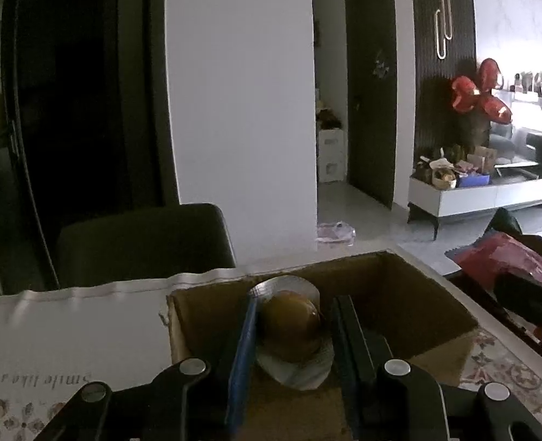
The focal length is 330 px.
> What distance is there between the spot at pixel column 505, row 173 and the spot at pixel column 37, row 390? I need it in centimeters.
Approximately 321.2 cm.
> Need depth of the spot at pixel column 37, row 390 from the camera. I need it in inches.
Its depth is about 12.9 in.
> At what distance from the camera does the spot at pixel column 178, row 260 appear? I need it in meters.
0.637 m.
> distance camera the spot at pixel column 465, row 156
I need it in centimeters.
That's 232.1 cm.
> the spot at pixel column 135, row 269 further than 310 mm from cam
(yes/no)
Yes
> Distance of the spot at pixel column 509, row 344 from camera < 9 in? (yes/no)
No
